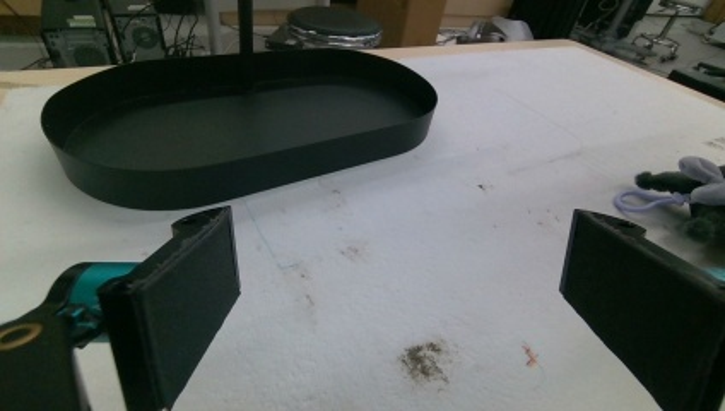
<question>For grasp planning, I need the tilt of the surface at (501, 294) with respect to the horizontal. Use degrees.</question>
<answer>0</answer>
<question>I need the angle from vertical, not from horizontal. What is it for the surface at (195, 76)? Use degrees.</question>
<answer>6</answer>
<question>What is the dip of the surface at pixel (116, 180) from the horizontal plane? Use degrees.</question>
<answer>86</answer>
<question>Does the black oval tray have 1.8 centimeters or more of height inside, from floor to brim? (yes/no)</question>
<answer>yes</answer>
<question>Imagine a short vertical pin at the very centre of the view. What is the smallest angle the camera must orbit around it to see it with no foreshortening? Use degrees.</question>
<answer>40</answer>
